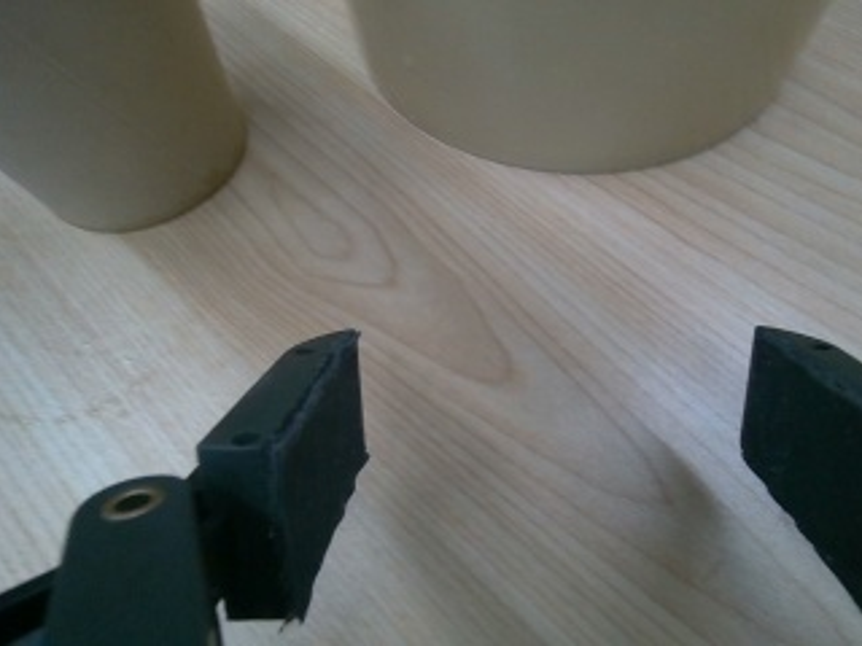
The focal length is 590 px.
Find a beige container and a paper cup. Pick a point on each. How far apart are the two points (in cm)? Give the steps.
Beige container: at (585, 74), depth ~ 12.7 cm
Paper cup: at (82, 109), depth ~ 11.7 cm
Offset in the image plane ~ 10.3 cm
Depth offset = 12.7 - 11.7 = 1.0 cm
Distance = sqrt(offset in the image plane**2 + depth offset**2) = sqrt(10.3**2 + 1.0**2) = 10.3 cm
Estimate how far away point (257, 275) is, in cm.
13.9
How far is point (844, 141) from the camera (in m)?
0.157
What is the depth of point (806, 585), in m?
0.106
